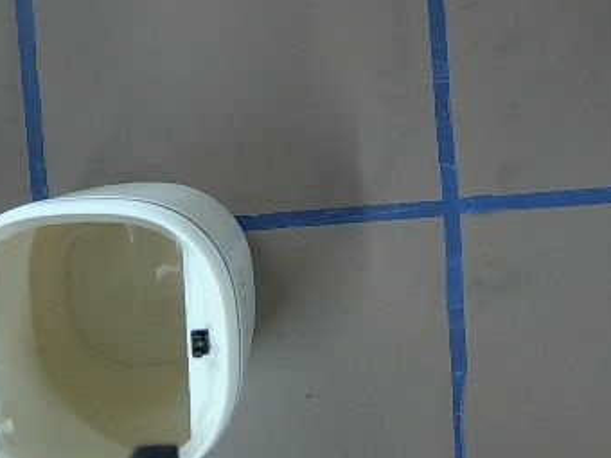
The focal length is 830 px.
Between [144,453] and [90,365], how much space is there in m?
0.357

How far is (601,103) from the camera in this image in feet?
1.570

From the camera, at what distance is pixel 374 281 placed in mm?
503

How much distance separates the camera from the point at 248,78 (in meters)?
0.486

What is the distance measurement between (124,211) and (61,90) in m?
0.159

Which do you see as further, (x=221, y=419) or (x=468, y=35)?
(x=468, y=35)

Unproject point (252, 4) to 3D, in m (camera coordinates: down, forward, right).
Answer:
(-0.131, 0.478, -0.031)

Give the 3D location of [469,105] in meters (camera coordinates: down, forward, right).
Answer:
(-0.073, 0.483, 0.097)

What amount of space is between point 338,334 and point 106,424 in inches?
5.71

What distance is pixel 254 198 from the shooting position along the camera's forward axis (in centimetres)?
49.7

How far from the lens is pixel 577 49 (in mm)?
474

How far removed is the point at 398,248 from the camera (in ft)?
1.637

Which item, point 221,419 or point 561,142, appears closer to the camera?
point 221,419

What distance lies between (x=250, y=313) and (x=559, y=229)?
0.190 metres

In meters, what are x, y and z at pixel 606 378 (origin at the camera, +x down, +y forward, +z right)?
(0.092, 0.507, 0.184)

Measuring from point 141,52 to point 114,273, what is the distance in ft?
0.424

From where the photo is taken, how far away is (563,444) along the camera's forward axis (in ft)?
1.689

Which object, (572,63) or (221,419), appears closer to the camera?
(221,419)

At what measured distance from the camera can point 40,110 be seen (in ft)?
1.620

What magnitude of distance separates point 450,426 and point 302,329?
109 mm

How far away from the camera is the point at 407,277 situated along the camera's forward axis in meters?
0.502

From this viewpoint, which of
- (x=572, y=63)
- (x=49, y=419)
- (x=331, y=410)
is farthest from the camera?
(x=331, y=410)

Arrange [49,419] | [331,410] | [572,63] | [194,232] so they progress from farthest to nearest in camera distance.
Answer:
1. [331,410]
2. [572,63]
3. [49,419]
4. [194,232]
